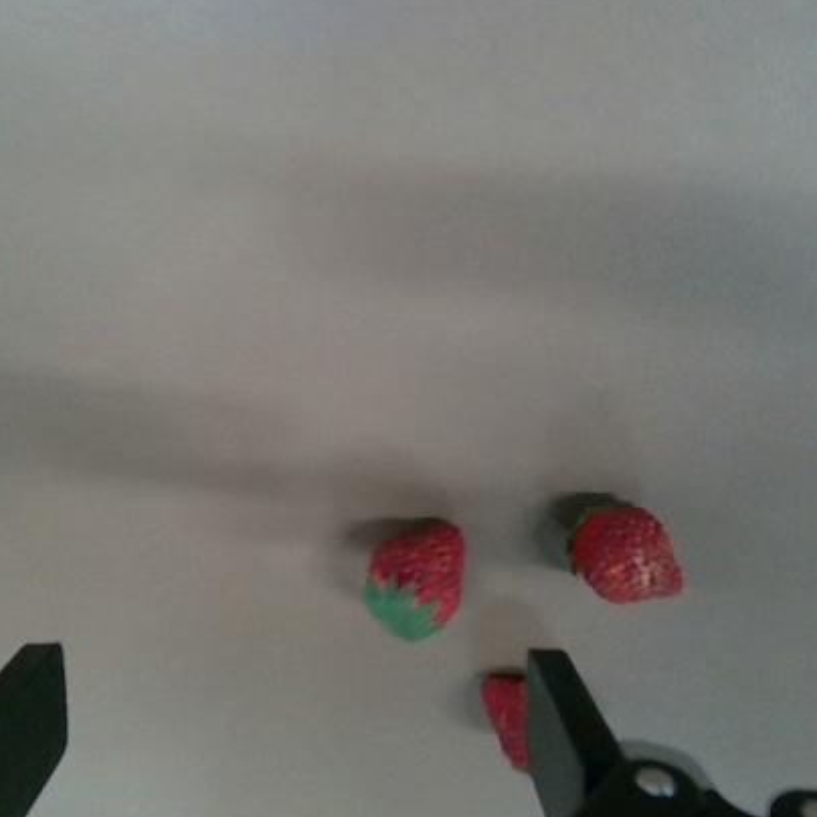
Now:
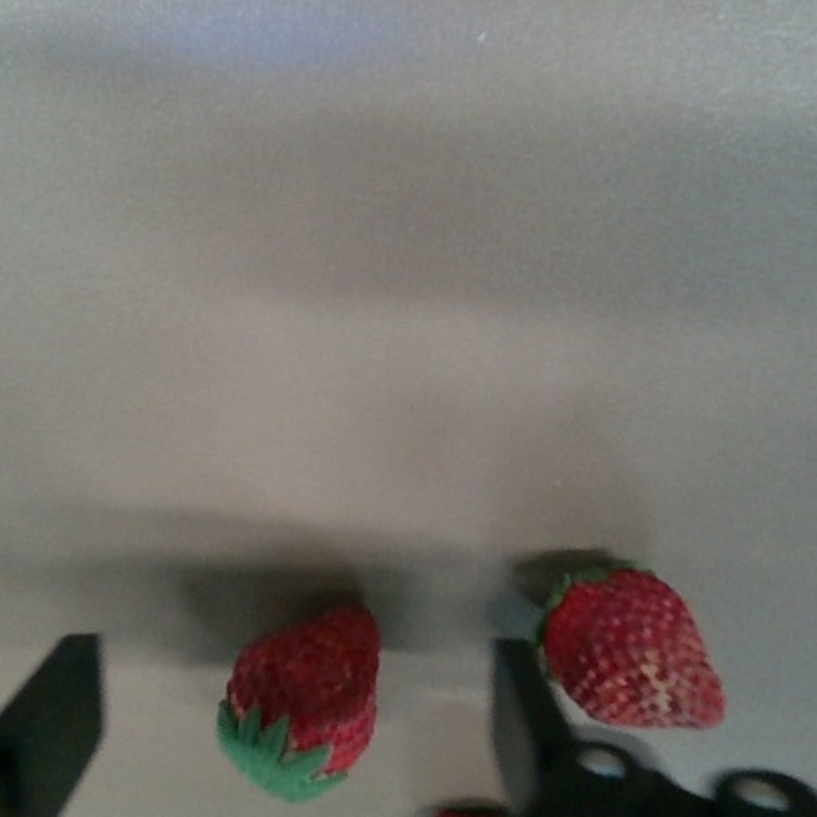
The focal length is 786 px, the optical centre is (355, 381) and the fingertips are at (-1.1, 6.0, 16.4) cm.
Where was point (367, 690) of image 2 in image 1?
[459, 574]
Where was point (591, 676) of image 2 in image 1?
[602, 565]
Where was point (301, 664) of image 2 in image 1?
[420, 556]
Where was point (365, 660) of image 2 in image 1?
[458, 556]
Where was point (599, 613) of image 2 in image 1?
[608, 527]
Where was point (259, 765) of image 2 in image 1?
[394, 611]
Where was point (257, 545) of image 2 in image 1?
[389, 480]
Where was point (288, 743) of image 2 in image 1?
[413, 599]
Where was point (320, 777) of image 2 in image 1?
[431, 623]
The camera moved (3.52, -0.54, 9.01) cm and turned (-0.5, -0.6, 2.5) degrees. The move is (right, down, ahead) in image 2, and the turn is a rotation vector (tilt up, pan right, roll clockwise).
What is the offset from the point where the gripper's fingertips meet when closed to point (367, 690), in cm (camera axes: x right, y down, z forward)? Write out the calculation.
In image 1: (459, 574)
Lens distortion: small
Corrected for the turn = (459, 574) rotated by (0.5, 0.6, -2.5) degrees = (475, 562)
Parallax in y = 562 - 690 = -128 px
Pixels from centre = 562 - 381 = 181 px
Depth = (focal length * move down - pixels from centre * move ahead) / parallax = (786 * (-0.54) - 181 * 9.01) / (-128) = (-424.44 - 1630.81) / (-128) = -2055.25 / (-128) = 16.1 cm
Right of the camera = (x - centre x) * depth / focal length = (367 - 355) * 16.1 / 786 = 0.2 cm
Down from the camera = (y - centre y) * depth / focal length = (690 - 381) * 16.1 / 786 = 6.3 cm
From the fingertips = (right, down, depth) - fingertips = (0.2, 6.3, 16.1) - (-1.1, 6.0, 16.4) = (1.3, 0.3, -0.3) cm
Between the fingers? yes
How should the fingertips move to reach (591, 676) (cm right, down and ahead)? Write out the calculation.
In image 1: (602, 565)
Lens distortion: small
Corrected for the turn = (602, 565) rotated by (0.5, 0.6, -2.5) degrees = (618, 547)
Parallax in y = 547 - 676 = -129 px
Pixels from centre = 547 - 381 = 166 px
Depth = (focal length * move down - pixels from centre * move ahead) / parallax = (786 * (-0.54) - 166 * 9.01) / (-129) = (-424.44 - 1495.66) / (-129) = -1920.1 / (-129) = 14.9 cm
Right of the camera = (x - centre x) * depth / focal length = (591 - 355) * 14.9 / 786 = 4.5 cm
Down from the camera = (y - centre y) * depth / focal length = (676 - 381) * 14.9 / 786 = 5.6 cm
From the fingertips = (right, down, depth) - fingertips = (4.5, 5.6, 14.9) - (-1.1, 6.0, 16.4) = (5.6, -0.4, -1.5) cm
Between the fingers? no
